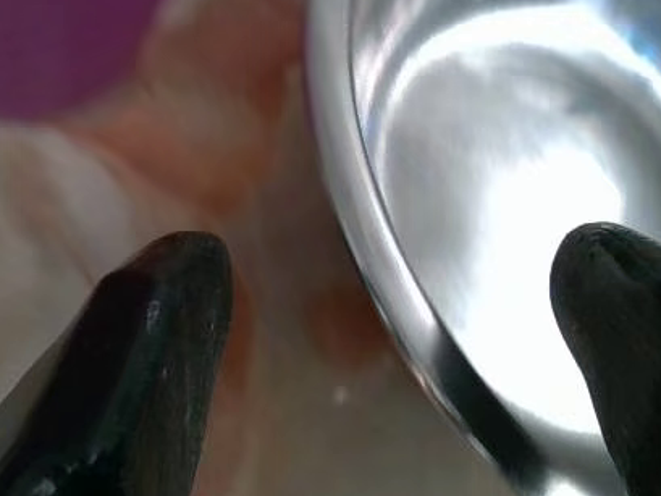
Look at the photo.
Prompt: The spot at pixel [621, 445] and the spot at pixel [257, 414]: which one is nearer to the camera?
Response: the spot at pixel [621, 445]

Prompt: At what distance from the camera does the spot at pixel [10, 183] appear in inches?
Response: 4.7 inches

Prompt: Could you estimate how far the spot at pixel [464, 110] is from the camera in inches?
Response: 6.4 inches

